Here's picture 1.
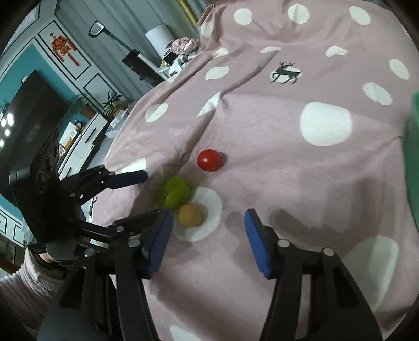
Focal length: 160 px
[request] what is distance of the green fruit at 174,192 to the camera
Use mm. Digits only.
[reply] 183
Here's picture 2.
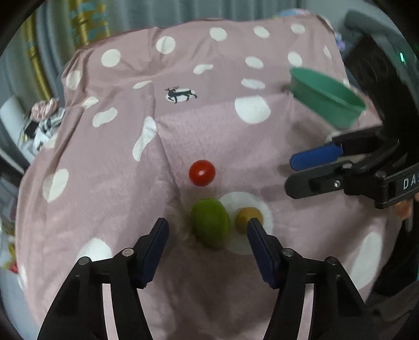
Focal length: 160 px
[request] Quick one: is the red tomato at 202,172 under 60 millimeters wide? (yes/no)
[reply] Yes
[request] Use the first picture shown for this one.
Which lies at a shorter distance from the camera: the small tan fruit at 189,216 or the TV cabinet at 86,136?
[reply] small tan fruit
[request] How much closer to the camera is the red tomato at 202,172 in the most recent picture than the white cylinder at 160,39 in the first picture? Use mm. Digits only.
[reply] 610
